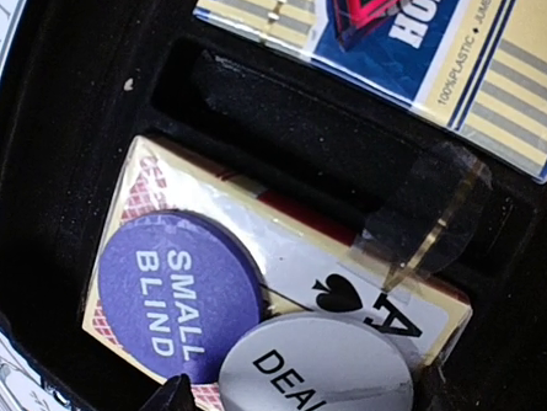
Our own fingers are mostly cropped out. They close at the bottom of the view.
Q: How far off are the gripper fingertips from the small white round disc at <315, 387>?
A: Something like 0.007 metres.
